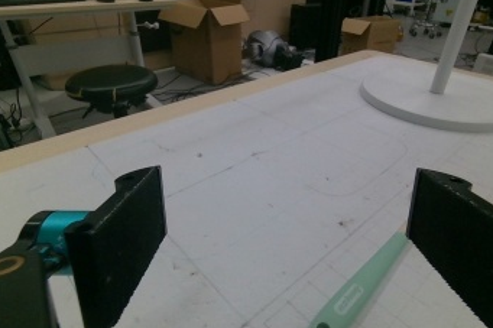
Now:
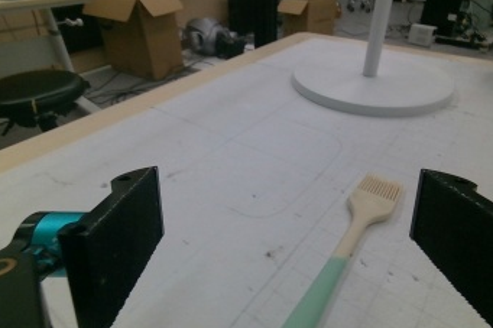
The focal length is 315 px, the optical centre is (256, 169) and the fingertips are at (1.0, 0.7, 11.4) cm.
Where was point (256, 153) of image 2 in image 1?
[328, 146]
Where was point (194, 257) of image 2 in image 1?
[278, 217]
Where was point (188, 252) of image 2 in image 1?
[273, 212]
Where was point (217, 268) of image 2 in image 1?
[298, 227]
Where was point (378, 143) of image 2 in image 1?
[442, 151]
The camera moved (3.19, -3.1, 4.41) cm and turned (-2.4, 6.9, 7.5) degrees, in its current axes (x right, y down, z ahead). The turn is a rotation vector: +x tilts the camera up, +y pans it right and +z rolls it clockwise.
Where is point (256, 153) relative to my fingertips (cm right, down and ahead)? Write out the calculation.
In image 1: (328, 146)
Lens distortion: small
Without the rotation = (328, 146) rotated by (2.4, -6.9, -7.5) degrees = (285, 127)
Disparity in x = 285 − 256 = 29 px
Pixels from centre = 285 − 256 = 29 px
Depth = (focal length × move right − pixels from centre × move ahead) / disparity = (315 × 3.19 − 29 × 4.41) / 29 = (1004.85 − 127.89) / 29 = 876.96 / 29 = 30.2 cm
Right of the camera = (x − centre x) × depth / focal length = (256 − 256) × 30.2 / 315 = 0.0 cm
Down from the camera = (y − centre y) × depth / focal length = (153 − 169) × 30.2 / 315 = -1.5 cm
From the fingertips = (right, down, depth) − fingertips = (0.0, -1.5, 30.2) − (1.0, 0.7, 11.4) = (-1.0, -2.2, 18.8) cm
Would the fingertips close on that exact spot? no
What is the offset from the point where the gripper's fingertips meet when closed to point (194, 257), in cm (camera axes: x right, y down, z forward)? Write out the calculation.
In image 1: (278, 217)
Lens distortion: small
Without the rotation = (278, 217) rotated by (2.4, -6.9, -7.5) degrees = (245, 203)
Disparity in y = 203 − 257 = -54 px
Pixels from centre = 203 − 169 = 34 px
Depth = (focal length × move down − pixels from centre × move ahead) / disparity = (315 × (-3.1) − 34 × 4.41) / (-54) = (-976.5 − 149.94) / (-54) = -1126.44 / (-54) = 20.9 cm
Right of the camera = (x − centre x) × depth / focal length = (194 − 256) × 20.9 / 315 = -4.1 cm
Down from the camera = (y − centre y) × depth / focal length = (257 − 169) × 20.9 / 315 = 5.8 cm
From the fingertips = (right, down, depth) − fingertips = (-4.1, 5.8, 20.9) − (1.0, 0.7, 11.4) = (-5.1, 5.1, 9.5) cm
Would the fingertips close on that exact spot? no
